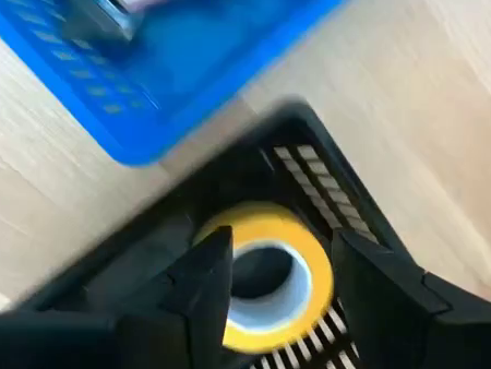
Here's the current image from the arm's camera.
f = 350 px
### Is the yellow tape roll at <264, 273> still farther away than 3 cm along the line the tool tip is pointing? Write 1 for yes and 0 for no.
1

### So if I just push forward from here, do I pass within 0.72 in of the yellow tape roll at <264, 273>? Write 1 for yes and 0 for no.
0

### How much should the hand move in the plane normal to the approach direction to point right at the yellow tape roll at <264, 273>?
left 0.4 cm, down 4.4 cm

